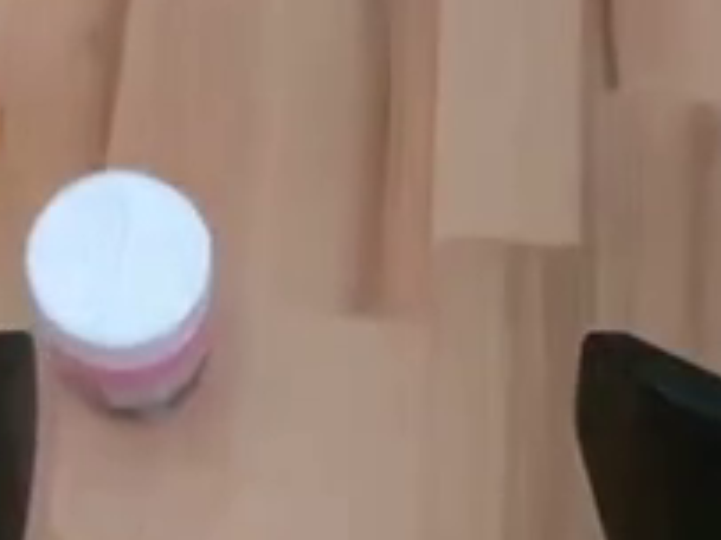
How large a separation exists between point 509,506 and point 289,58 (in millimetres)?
140

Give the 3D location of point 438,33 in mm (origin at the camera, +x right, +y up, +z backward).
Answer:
(23, 72, -350)

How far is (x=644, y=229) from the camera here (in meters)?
0.337

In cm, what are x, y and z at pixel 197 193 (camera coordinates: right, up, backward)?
(-4.6, 2.2, -32.2)

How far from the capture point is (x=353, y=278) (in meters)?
0.320

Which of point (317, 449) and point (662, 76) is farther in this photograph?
point (662, 76)

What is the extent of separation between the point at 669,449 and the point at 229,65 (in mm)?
262

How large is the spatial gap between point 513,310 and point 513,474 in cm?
4.4

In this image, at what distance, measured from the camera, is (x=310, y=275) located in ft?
1.046

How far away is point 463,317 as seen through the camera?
1.053 ft

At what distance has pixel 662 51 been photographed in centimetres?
35.8

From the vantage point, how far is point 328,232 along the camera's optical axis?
1.061ft

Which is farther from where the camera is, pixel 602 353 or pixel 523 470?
pixel 523 470

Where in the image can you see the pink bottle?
(126, 282)

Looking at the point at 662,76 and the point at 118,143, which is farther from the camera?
the point at 662,76

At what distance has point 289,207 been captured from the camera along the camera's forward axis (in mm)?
324

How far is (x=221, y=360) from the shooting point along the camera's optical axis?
30.8cm

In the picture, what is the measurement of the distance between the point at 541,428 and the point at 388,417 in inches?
1.57
